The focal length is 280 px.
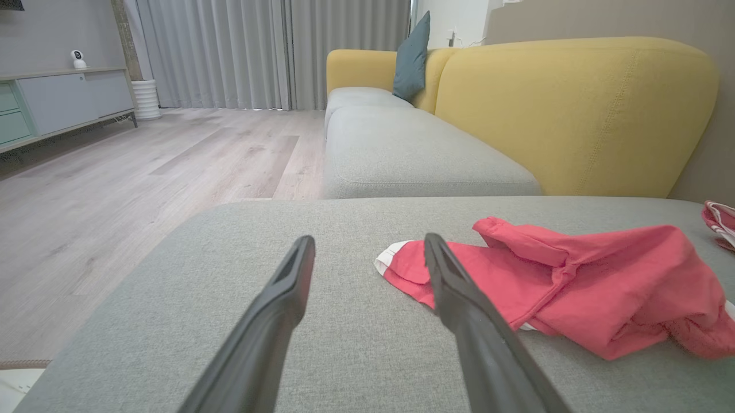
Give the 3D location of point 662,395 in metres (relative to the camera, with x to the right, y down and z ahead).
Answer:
(0.233, 0.140, 0.205)

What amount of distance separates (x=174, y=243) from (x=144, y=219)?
987 mm

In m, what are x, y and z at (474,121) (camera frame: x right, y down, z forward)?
(0.446, -0.410, 1.170)

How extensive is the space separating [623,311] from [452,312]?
8.53 inches

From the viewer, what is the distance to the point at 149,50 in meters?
3.155

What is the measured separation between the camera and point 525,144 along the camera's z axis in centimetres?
84.9

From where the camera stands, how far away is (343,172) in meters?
0.709

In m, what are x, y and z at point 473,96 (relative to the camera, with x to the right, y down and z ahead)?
(0.448, -0.525, 1.180)

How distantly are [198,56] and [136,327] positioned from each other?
404.9 cm

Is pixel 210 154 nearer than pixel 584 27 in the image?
No

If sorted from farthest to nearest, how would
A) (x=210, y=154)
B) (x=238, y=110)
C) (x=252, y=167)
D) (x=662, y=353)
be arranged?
1. (x=238, y=110)
2. (x=210, y=154)
3. (x=252, y=167)
4. (x=662, y=353)

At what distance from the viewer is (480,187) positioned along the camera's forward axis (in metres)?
0.697

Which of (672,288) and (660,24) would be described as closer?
(672,288)

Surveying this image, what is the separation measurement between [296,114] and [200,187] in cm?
217.7

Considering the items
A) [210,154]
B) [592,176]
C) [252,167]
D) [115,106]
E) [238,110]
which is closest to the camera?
[592,176]

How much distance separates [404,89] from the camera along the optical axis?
191.8cm

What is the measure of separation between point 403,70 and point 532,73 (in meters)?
1.214

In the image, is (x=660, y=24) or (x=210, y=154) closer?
(x=660, y=24)

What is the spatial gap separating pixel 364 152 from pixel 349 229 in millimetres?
433

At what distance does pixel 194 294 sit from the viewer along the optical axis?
28.6cm

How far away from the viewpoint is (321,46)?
3.339m

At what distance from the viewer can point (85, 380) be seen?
8.24 inches

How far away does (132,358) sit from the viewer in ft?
0.738
